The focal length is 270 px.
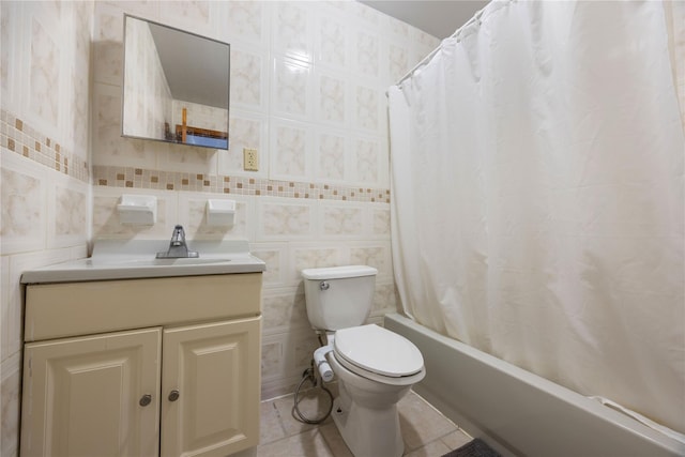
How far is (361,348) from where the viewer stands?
105 centimetres

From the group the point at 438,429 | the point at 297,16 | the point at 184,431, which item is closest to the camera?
the point at 184,431

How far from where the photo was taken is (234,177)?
4.33ft

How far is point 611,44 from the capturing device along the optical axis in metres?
0.79

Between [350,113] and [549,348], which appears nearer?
[549,348]

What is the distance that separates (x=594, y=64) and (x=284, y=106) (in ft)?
4.09

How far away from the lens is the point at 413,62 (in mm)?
1877

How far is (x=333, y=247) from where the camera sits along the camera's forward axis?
155 cm

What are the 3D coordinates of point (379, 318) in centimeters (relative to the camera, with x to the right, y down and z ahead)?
(23, 56, 170)

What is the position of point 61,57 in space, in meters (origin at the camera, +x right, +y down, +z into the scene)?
(-0.88, -0.54, 0.85)

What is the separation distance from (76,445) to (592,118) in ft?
5.71

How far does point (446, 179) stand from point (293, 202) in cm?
79

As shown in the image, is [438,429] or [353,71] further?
[353,71]

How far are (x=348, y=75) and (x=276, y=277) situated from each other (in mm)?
1254

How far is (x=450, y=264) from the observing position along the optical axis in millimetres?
1330

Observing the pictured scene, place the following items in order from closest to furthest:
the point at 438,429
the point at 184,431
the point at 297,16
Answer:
the point at 184,431, the point at 438,429, the point at 297,16

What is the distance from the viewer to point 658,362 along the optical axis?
0.74 meters

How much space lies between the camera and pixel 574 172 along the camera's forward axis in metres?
0.88

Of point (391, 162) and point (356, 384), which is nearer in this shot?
point (356, 384)

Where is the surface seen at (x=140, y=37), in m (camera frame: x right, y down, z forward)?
(-0.85, -0.81, 1.14)

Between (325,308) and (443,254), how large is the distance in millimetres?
648

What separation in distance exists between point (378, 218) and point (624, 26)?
1221 millimetres

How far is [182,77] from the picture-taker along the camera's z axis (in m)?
1.23
